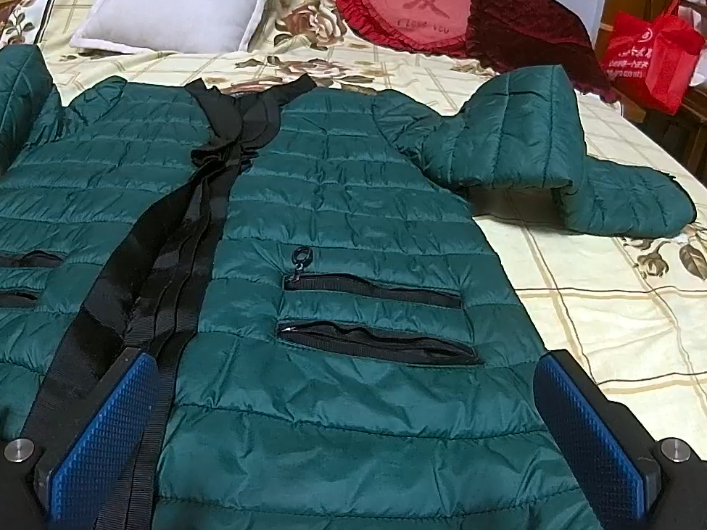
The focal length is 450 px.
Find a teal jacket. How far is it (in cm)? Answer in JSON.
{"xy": [357, 459], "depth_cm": 17.0}
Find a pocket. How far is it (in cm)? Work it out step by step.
Position in the image: (321, 334)
Opposite edges: (277, 329), (480, 359)
Apparent span = sqrt((480 - 277)^2 + (359 - 329)^2) = 205 px
Actual span ≈ 11.4 cm
Depth = focal length * actual span / apparent span = 450 * 11.4 / 205 = 25.0 cm
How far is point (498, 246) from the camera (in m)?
0.37
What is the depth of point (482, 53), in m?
1.07
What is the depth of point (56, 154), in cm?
38.2
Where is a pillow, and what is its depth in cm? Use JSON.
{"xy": [406, 3], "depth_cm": 108.2}
